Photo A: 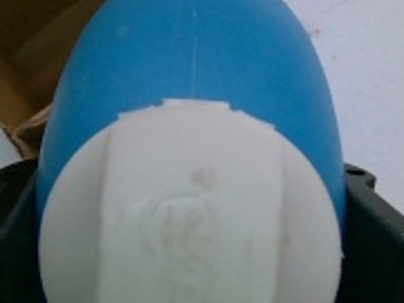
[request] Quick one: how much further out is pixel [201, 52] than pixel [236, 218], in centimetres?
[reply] 2.4 cm.
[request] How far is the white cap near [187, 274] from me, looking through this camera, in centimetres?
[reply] 5.7 cm.
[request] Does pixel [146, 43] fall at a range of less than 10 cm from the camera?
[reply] Yes.
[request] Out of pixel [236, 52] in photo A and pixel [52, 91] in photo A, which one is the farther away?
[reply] Pixel [52, 91] in photo A.
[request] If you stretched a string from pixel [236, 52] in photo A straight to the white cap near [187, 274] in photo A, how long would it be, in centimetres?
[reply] 4.2 cm.
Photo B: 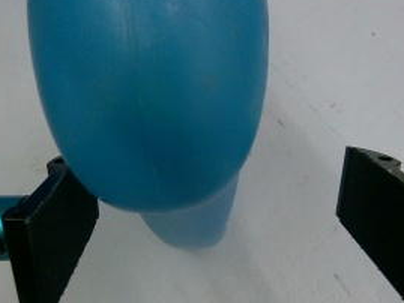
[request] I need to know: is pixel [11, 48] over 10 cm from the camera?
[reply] Yes.
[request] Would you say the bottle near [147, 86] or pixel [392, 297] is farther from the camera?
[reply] Pixel [392, 297].
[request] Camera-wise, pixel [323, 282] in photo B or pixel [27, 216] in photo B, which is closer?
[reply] Pixel [27, 216] in photo B.
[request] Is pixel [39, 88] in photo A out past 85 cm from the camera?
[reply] No.
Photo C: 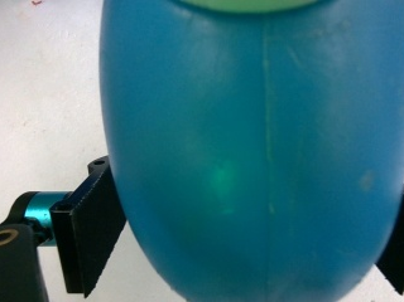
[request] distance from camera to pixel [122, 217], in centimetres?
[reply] 9.4 cm.
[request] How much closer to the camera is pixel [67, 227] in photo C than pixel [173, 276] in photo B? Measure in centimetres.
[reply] 13.1 cm.
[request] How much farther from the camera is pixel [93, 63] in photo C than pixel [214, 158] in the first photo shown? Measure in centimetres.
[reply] 18.8 cm.
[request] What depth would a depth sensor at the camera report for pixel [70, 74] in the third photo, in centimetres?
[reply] 24.7 cm.
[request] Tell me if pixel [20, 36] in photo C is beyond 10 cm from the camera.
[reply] Yes.
